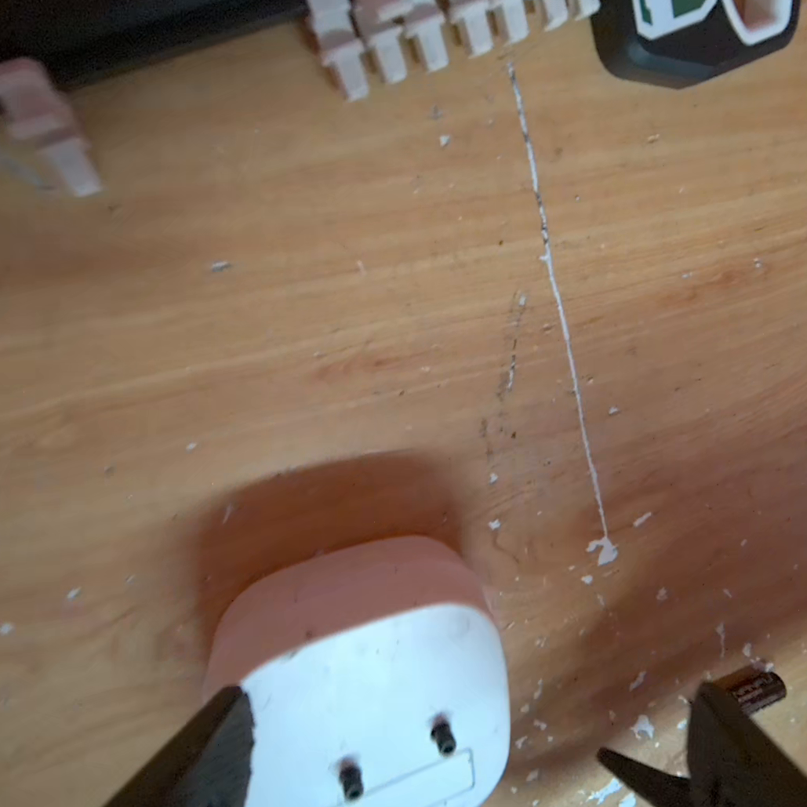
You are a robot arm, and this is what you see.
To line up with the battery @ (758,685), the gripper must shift right.
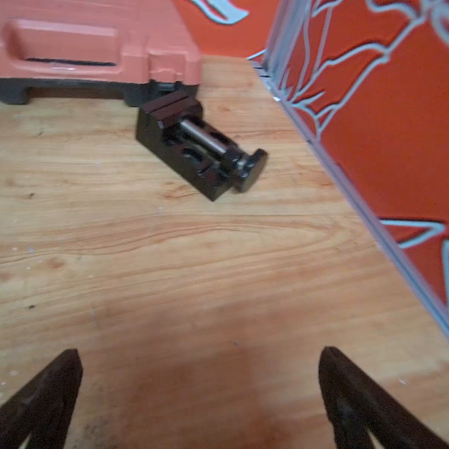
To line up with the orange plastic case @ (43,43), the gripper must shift left.
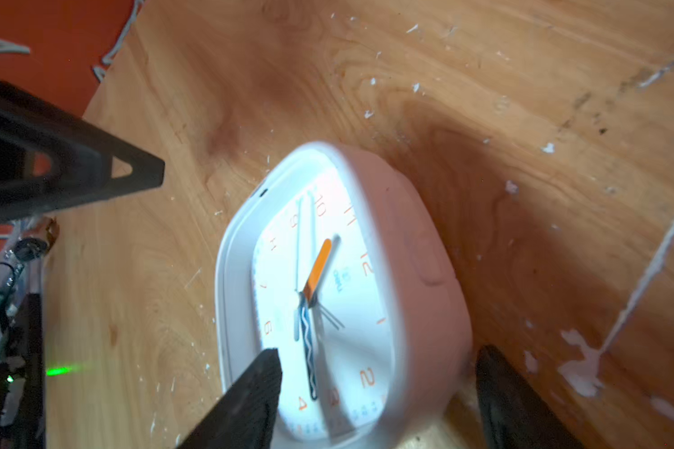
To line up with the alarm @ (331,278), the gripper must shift left.
